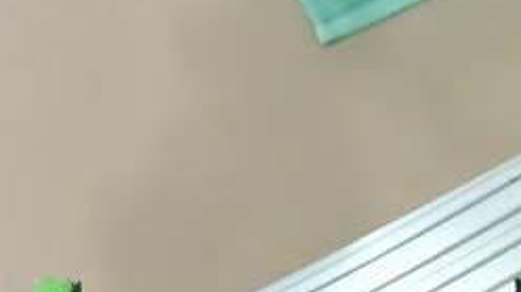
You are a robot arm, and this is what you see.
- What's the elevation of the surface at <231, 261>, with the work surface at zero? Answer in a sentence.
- Its height is 0.0 centimetres.
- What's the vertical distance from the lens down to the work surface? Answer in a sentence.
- The camera is at 67.4 centimetres.
